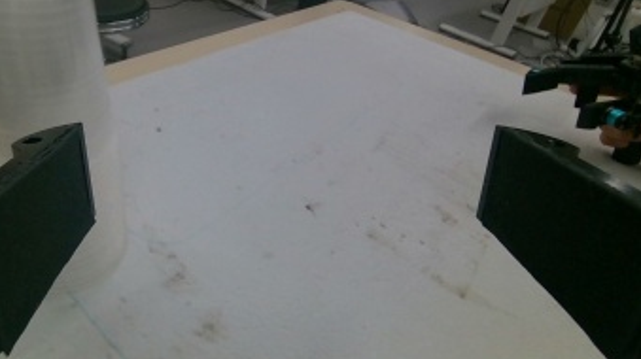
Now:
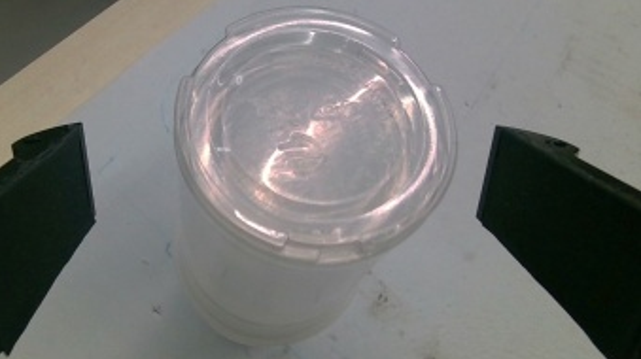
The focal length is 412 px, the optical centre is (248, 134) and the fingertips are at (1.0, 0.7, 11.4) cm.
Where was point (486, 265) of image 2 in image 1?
[282, 263]
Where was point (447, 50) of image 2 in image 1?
[287, 129]
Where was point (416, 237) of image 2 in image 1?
[225, 237]
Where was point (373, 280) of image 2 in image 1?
[175, 262]
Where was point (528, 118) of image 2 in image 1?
[343, 174]
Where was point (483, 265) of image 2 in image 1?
[279, 263]
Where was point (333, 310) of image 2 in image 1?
[129, 280]
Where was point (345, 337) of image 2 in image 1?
[134, 300]
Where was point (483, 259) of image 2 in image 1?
[280, 259]
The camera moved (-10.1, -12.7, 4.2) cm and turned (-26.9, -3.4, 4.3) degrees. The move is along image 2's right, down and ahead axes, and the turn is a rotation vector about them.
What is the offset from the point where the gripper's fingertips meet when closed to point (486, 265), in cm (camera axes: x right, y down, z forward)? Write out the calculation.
In image 1: (282, 263)
Lens distortion: small
With the camera's turn undone = (282, 263) rotated by (26.9, 3.4, -4.3) degrees = (308, 61)
Parallax in y = 61 − 265 = -204 px
Pixels from centre = 61 − 134 = -73 px
Depth = (focal length × move down − pixels from centre × move ahead) / parallax = (412 × (-12.7) − (-73) × 4.2) / (-204) = (-5232.4 − (-306.6)) / (-204) = -4925.8 / (-204) = 24.1 cm
Right of the camera ≈ 14.1 cm
Down from the camera ≈ 7.8 cm
From the fingertips = (right, down, depth) − fingertips = (14.1, 7.8, 24.1) − (1.0, 0.7, 11.4) = (13.1, 7.1, 12.7) cm
Between the fingers? no
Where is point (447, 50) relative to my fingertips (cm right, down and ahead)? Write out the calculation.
In image 1: (287, 129)
Lens distortion: small
With the camera's turn undone = (287, 129) rotated by (26.9, 3.4, -4.3) degrees = (310, -87)
Parallax in x = 310 − 447 = -137 px
Pixels from centre = 310 − 248 = 62 px
Depth = (focal length × move right − pixels from centre × move ahead) / parallax = (412 × (-10.1) − 62 × 4.2) / (-137) = (-4161.2 − 260.4) / (-137) = -4421.6 / (-137) = 32.3 cm
Right of the camera ≈ 15.7 cm
Down from the camera ≈ -6.7 cm
From the fingertips = (right, down, depth) − fingertips = (15.7, -6.7, 32.3) − (1.0, 0.7, 11.4) = (14.7, -7.4, 20.9) cm
Between the fingers? no
